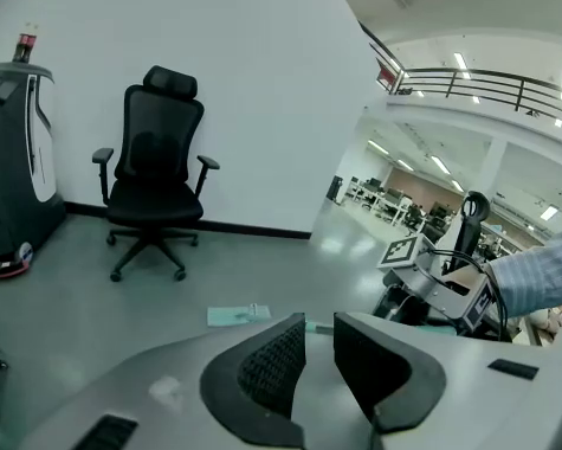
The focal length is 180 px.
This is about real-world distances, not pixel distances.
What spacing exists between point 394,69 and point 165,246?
496.4 cm

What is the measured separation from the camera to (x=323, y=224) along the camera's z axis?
112.09 inches

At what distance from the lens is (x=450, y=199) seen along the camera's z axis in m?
3.641

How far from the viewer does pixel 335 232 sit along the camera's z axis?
2.719 m

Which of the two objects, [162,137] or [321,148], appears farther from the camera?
[321,148]

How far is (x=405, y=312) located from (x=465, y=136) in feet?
13.024

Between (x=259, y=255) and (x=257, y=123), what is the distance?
3.554 feet

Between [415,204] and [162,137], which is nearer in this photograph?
[162,137]

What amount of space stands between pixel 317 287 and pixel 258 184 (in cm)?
103.1

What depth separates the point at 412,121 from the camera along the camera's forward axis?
271.2 centimetres

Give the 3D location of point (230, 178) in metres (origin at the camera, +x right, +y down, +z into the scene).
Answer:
(-0.424, -0.383, 1.461)

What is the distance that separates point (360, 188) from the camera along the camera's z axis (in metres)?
4.900

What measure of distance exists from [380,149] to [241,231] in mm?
4577

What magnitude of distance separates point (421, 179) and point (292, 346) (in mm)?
6042

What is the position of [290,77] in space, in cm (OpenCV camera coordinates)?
(3.0, -113.2, 115.5)

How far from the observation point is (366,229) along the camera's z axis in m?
3.575

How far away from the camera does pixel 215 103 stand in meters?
1.123

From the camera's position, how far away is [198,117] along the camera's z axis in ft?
3.636

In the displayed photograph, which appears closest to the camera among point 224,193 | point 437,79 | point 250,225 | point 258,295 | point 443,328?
point 443,328

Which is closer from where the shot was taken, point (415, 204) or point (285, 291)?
point (285, 291)

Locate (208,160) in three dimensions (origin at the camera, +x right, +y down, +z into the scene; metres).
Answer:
(-0.447, -0.389, 1.053)

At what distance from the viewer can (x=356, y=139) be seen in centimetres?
430.1

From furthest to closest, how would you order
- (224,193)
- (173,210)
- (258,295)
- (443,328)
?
1. (224,193)
2. (258,295)
3. (173,210)
4. (443,328)
